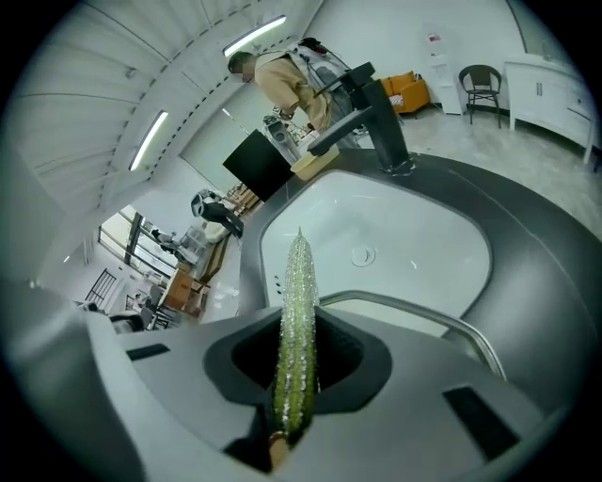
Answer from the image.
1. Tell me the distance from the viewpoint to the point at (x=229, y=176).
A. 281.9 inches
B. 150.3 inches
B
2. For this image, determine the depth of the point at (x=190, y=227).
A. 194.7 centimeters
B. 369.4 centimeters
B
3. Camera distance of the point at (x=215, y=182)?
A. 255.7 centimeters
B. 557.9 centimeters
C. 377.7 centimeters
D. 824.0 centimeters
C
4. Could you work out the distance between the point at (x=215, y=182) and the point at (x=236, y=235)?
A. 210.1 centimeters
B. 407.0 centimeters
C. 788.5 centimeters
A
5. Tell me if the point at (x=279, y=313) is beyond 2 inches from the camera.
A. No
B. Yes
B
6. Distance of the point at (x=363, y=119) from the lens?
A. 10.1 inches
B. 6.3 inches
B
